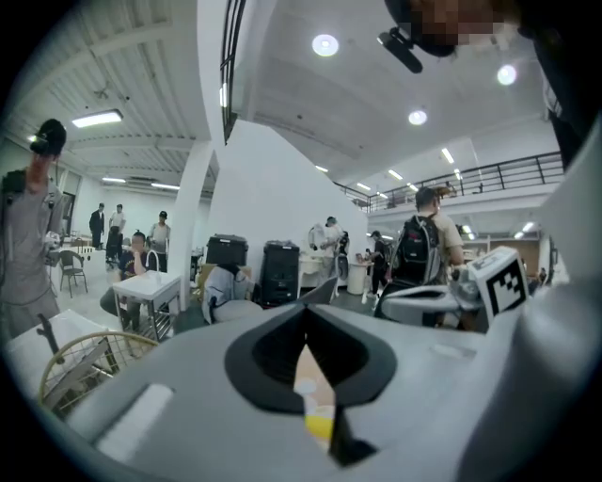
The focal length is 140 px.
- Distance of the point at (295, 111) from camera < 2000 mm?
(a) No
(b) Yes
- a
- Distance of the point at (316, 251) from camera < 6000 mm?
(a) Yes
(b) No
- a
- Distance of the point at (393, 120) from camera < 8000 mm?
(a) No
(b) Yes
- b
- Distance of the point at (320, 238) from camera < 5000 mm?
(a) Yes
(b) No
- a
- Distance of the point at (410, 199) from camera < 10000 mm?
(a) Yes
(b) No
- a
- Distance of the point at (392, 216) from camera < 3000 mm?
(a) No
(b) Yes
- a
